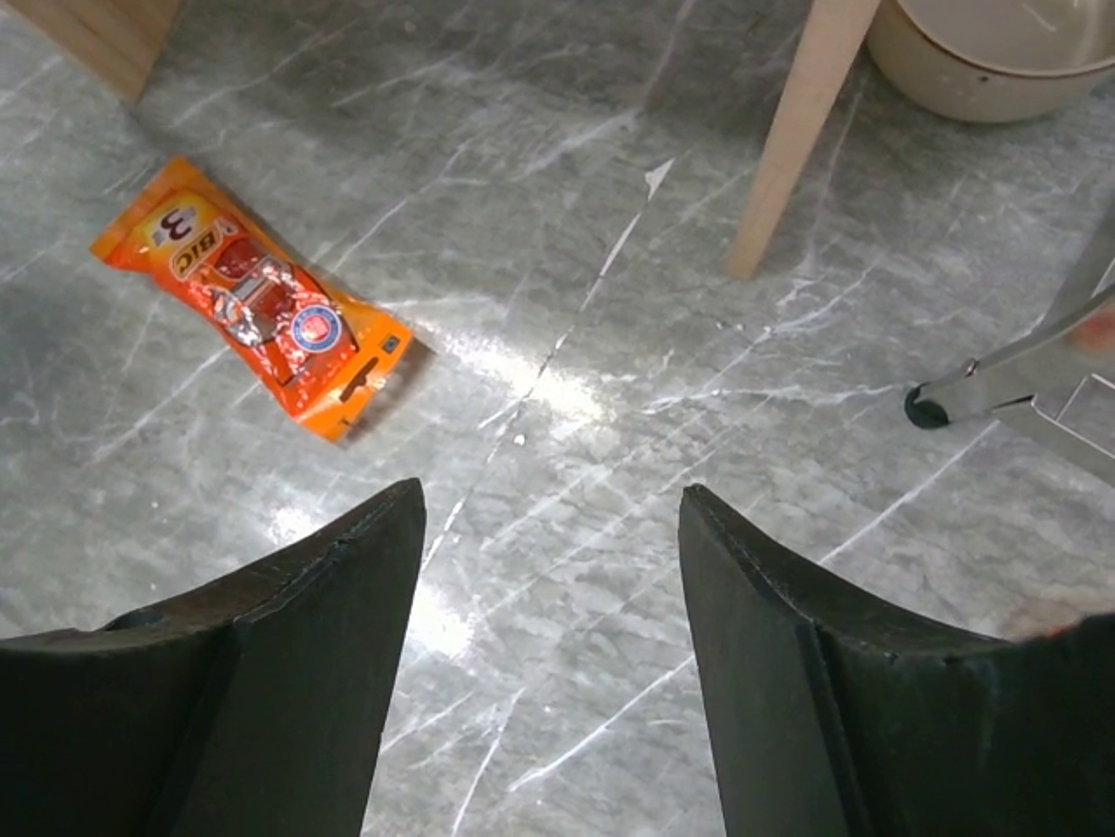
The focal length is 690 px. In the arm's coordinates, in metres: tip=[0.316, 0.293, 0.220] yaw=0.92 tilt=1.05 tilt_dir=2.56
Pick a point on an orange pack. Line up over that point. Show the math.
Orange pack: pixel (323, 347)
Going straight down, the gripper lands at: (613, 521)
Offset right in the picture ≈ -0.149 m
Offset up in the picture ≈ 0.089 m
Picture right, in the arm's axes = (cos(yaw), sin(yaw)) = (cos(0.92), sin(0.92)) = (0.606, 0.796)
Picture up, in the arm's axes = (-sin(yaw), cos(yaw)) = (-0.796, 0.606)
Move = offset right * picture right + offset up * picture up = -0.149 * (0.606, 0.796) + 0.089 * (-0.796, 0.606) = (-0.161, -0.065) m
Target = tip + move = (0.316, 0.293) + (-0.161, -0.065) = (0.155, 0.228) m
Distance to move = sqrt((-0.161)^2 + (-0.065)^2) = 0.174 m
Already lined up (within 0.02 m)? 0.174 >= 0.02, so no
